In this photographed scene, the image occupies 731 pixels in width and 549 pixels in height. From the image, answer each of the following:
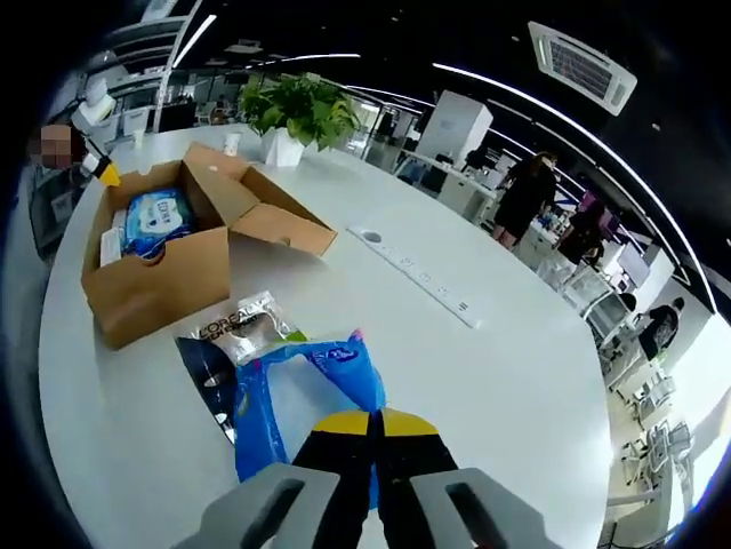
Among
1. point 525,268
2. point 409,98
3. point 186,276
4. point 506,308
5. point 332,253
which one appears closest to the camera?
point 186,276

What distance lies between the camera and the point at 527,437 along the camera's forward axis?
22.7 centimetres

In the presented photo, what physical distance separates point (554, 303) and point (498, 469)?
2.167 ft

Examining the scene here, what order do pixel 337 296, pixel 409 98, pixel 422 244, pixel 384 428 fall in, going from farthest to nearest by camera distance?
pixel 409 98 > pixel 422 244 > pixel 337 296 > pixel 384 428

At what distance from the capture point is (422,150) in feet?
15.854

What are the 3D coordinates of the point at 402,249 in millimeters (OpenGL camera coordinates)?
(55, 87, -464)

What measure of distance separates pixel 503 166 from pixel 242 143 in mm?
6579

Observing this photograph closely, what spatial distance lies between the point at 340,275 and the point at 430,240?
0.300 m

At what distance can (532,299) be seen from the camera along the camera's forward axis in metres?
0.562

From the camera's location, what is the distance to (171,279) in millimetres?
157

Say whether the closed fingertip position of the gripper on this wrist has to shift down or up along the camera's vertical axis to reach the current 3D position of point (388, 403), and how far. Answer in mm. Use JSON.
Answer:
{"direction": "down", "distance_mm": 49}

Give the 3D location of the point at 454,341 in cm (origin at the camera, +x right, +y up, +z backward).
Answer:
(11.0, -6.5, -31.8)

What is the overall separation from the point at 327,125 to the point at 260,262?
0.477m

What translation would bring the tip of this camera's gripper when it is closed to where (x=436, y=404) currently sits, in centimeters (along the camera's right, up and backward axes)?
(5.5, -6.1, -10.5)

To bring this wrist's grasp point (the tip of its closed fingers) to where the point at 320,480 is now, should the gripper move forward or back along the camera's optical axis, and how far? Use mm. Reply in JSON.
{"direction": "back", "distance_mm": 75}

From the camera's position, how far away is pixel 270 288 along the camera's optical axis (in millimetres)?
270

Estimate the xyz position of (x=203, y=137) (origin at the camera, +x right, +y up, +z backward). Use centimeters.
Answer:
(-81.2, 74.7, -74.9)

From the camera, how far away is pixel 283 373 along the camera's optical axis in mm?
199

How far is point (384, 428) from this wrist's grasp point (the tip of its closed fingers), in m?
0.040

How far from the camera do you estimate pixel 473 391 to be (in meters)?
0.261

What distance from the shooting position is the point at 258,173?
1.275ft

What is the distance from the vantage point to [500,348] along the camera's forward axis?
0.346 m

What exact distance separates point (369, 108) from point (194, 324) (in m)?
6.770

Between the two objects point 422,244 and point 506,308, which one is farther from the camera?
point 422,244

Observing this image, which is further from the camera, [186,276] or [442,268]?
[442,268]

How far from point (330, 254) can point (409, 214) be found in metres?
0.369

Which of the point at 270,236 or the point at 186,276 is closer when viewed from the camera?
the point at 186,276
